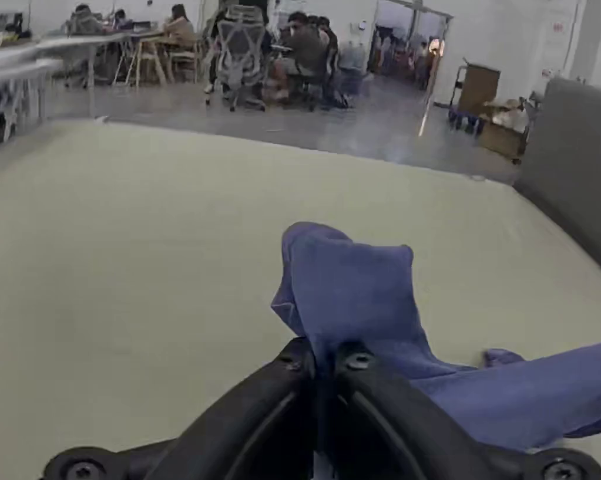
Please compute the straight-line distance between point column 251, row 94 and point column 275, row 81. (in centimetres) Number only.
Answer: 37.4
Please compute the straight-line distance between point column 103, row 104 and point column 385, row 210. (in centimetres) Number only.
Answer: 358.5
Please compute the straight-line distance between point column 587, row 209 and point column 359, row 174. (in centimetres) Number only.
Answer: 79.8
